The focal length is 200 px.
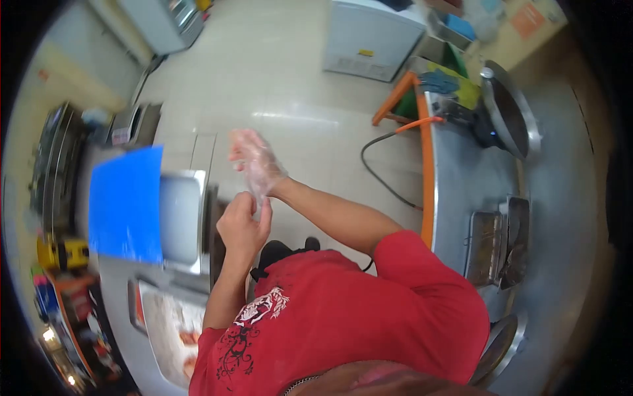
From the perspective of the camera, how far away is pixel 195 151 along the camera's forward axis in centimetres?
145.4

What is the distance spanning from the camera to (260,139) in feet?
1.28

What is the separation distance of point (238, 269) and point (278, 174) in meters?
0.19

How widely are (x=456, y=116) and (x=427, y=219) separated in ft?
1.69

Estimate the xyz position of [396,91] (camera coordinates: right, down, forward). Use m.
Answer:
(0.548, -0.681, 1.108)

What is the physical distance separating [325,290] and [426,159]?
0.78 m

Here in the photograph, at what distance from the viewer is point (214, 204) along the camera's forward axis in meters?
0.68

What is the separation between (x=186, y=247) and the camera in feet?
1.83

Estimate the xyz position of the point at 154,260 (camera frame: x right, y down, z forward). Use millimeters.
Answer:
(-614, 248, 589)

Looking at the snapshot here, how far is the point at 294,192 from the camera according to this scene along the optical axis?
1.254 ft

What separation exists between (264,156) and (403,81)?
3.777ft

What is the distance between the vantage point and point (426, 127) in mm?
786

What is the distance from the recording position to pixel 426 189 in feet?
2.61

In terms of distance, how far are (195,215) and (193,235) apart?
2.44 inches

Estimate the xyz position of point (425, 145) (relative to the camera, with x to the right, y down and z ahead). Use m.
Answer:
(0.518, -0.233, 0.805)

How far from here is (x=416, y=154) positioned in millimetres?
1743

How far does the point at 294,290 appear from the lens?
0.31 metres

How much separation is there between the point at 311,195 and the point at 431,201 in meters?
0.62
